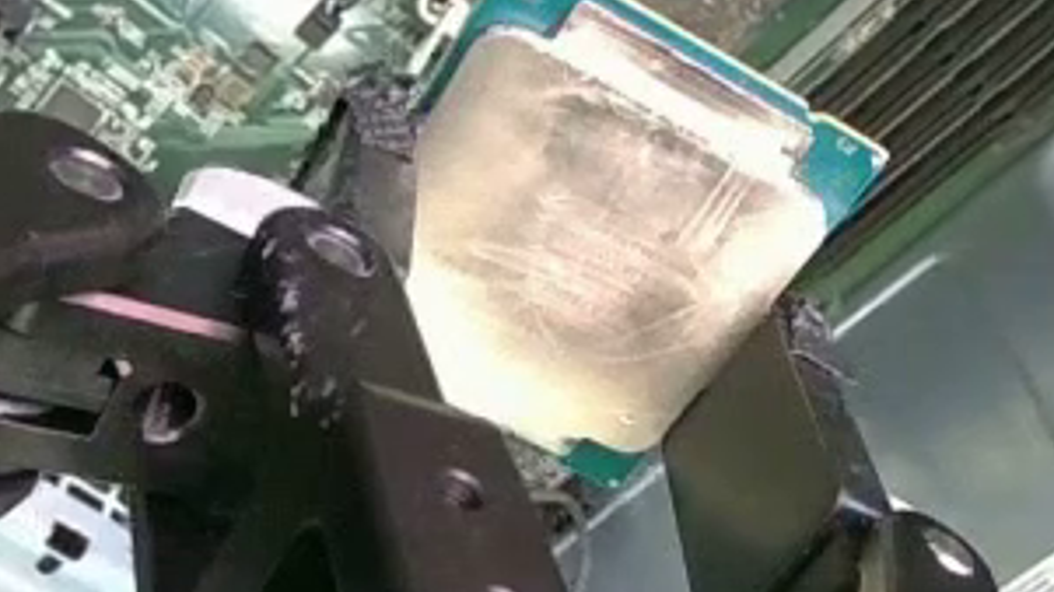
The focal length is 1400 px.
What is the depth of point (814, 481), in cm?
13.0
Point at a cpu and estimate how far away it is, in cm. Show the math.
Location: (614, 250)
Edge pixels: (417, 126), (752, 323)
Apparent size = √((752 − 417)² + (323 − 126)²) = 389 px
True size ≈ 4.2 cm
Distance from the camera = focal length × true size / apparent size = 1400 × 4.2 / 389 = 15.1 cm
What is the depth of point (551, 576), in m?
0.08
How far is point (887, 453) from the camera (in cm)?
29.0
